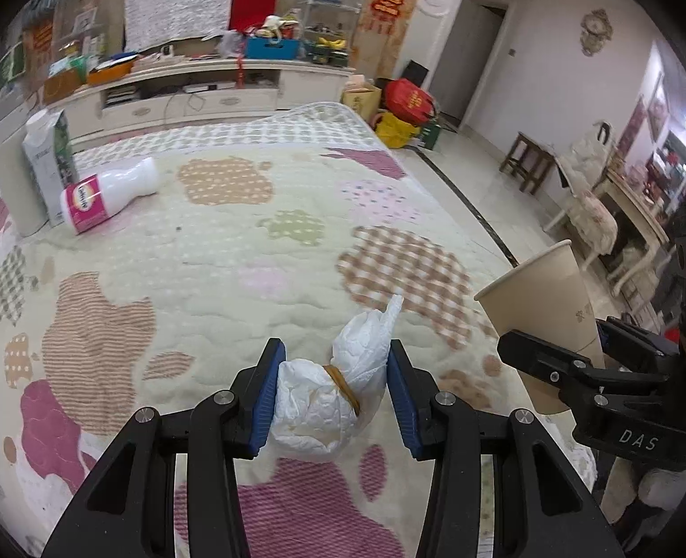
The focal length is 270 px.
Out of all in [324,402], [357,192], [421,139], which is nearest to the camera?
[324,402]

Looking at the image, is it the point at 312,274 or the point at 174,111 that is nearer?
the point at 312,274

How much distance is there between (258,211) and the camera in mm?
263

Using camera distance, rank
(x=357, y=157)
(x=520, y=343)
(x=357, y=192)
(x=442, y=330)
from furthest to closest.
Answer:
1. (x=357, y=157)
2. (x=357, y=192)
3. (x=442, y=330)
4. (x=520, y=343)

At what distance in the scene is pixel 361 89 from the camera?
157.5 cm

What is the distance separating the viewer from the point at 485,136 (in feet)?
8.905

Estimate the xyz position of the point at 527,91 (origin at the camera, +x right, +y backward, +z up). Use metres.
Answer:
(2.069, -1.990, 2.075)

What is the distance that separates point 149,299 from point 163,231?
3.07 inches

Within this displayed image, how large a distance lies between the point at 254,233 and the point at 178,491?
0.216 metres

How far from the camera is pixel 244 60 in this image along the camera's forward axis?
109.8cm

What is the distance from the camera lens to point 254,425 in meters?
0.068

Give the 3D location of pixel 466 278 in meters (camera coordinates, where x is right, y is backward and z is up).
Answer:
(0.130, -0.269, 0.000)

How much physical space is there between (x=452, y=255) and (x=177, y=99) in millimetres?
1711

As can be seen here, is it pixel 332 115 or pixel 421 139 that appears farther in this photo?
pixel 421 139

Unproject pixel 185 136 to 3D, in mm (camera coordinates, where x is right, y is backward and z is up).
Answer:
(-244, -338, 225)

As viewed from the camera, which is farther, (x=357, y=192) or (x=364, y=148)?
(x=364, y=148)

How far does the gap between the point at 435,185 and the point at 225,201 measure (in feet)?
5.091

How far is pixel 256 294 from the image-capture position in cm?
19.9

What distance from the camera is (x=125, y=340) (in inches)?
5.69

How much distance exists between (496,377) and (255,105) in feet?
5.726

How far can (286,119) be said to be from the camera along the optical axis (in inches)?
18.55

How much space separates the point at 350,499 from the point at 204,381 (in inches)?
4.56

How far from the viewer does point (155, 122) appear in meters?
1.171
